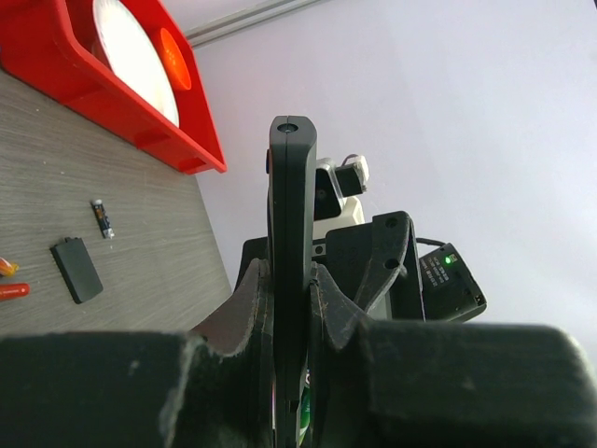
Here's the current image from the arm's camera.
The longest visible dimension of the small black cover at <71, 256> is 58 millimeters.
